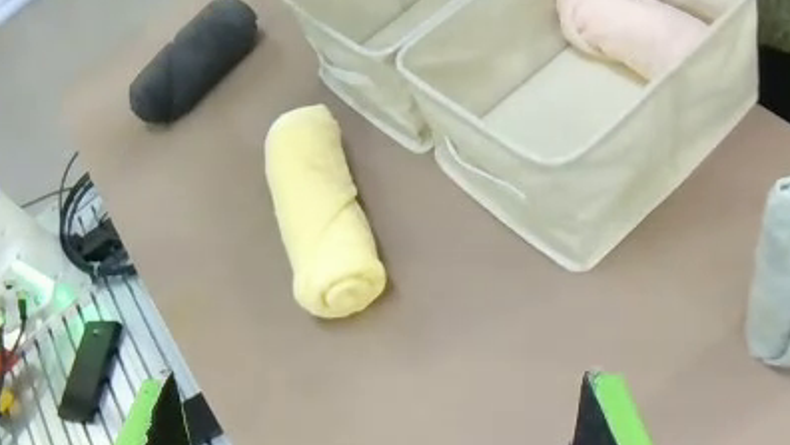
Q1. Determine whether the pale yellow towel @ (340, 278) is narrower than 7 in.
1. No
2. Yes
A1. 2

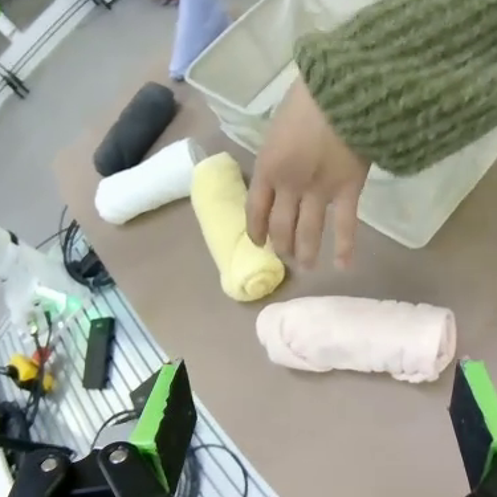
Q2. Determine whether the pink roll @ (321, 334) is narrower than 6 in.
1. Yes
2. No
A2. 1

